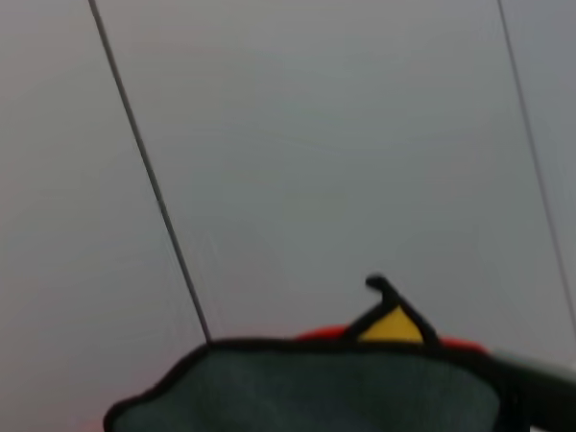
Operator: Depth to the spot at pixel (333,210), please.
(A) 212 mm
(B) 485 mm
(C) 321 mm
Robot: (B) 485 mm
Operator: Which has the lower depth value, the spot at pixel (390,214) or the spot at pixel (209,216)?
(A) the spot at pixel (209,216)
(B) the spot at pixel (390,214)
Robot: (A) the spot at pixel (209,216)
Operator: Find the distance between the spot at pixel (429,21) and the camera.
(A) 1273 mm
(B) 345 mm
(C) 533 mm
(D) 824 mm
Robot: (C) 533 mm
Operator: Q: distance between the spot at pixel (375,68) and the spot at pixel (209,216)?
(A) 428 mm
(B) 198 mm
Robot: (B) 198 mm
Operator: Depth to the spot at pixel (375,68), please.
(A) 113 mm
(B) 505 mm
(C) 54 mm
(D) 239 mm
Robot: (B) 505 mm
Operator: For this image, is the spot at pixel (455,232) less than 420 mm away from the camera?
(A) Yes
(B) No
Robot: (B) No
